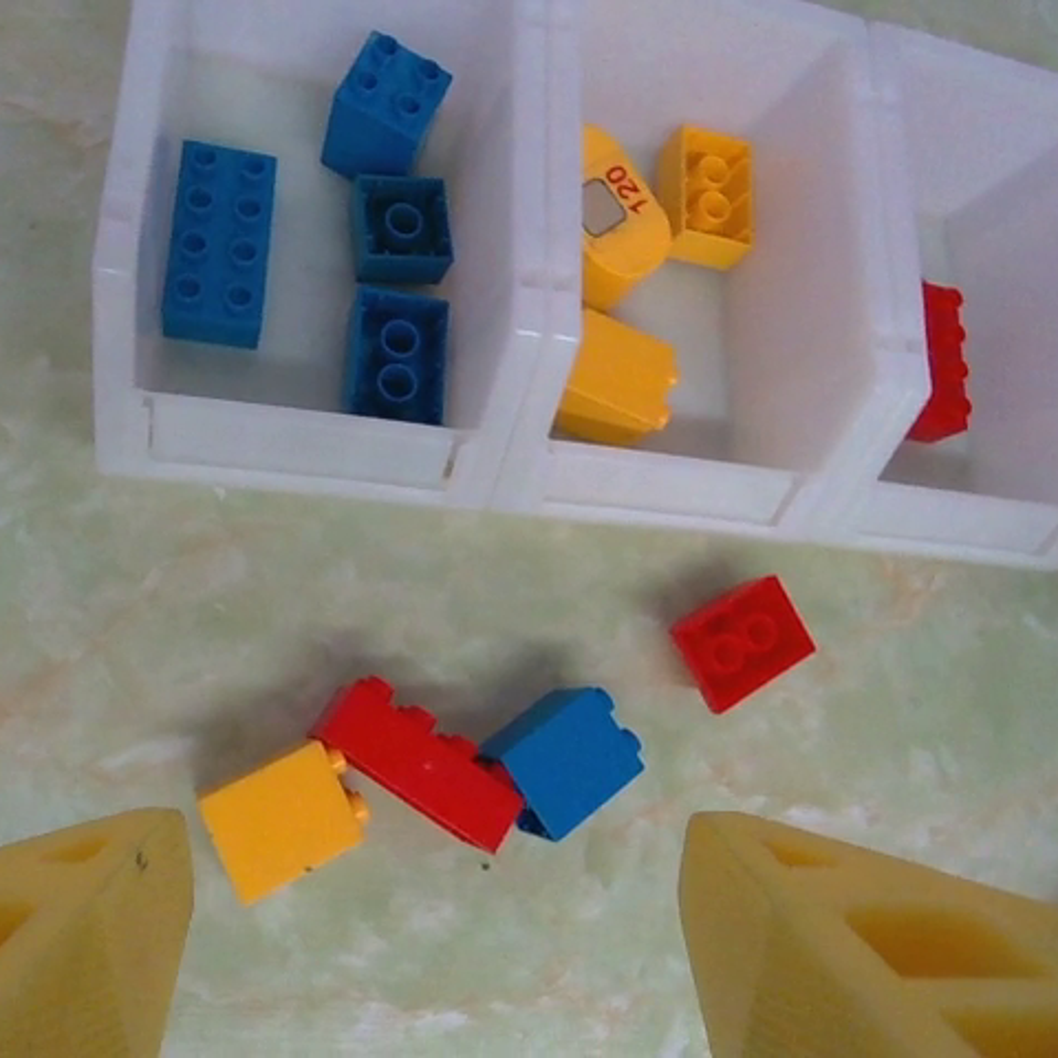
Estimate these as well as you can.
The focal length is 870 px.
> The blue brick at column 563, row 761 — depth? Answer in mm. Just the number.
269
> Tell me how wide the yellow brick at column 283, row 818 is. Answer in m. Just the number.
0.040
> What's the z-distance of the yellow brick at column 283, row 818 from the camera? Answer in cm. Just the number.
24.4
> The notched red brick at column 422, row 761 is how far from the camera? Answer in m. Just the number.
0.258
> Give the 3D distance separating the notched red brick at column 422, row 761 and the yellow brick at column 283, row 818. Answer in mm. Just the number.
43
